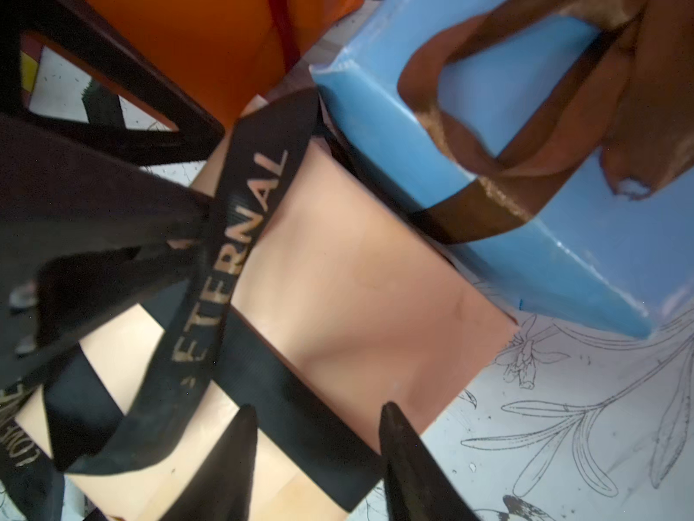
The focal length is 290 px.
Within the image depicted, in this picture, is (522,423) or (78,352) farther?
(522,423)

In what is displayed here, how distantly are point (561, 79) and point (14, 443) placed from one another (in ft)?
0.773

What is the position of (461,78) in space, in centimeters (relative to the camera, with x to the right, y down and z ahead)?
(3.6, -5.4, 9.6)

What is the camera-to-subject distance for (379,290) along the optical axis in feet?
0.361

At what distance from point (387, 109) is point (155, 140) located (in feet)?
0.277

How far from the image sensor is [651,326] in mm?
99

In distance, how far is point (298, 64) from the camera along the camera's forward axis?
0.578ft

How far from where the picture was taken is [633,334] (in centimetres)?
10.3

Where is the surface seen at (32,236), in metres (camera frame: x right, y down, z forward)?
(-0.049, -0.003, 0.040)

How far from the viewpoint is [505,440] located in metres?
0.178

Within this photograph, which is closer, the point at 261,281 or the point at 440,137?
the point at 440,137

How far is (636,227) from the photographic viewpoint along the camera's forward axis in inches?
3.78

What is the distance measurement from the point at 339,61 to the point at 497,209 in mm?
70

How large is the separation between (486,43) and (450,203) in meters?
0.046

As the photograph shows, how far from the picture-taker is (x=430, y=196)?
0.118 meters

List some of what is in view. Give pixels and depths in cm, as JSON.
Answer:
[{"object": "peach box", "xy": [359, 279], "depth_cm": 11.0}]

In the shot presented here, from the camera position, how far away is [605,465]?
17.7 centimetres
